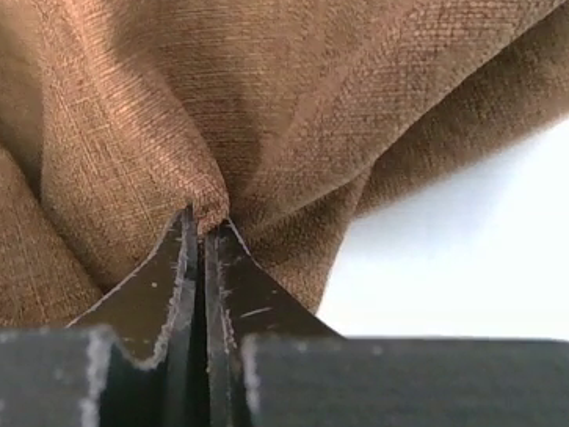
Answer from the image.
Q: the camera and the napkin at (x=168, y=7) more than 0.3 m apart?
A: No.
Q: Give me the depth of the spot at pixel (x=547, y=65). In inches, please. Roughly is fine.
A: Its depth is about 5 in.
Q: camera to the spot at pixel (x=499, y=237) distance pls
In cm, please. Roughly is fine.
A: It's about 14 cm away.
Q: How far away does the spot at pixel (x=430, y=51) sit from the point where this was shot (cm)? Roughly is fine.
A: Roughly 12 cm from the viewpoint.
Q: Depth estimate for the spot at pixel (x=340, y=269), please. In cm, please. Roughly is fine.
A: Roughly 16 cm.
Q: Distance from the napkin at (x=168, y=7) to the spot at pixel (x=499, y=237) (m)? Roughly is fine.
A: It's about 0.09 m.
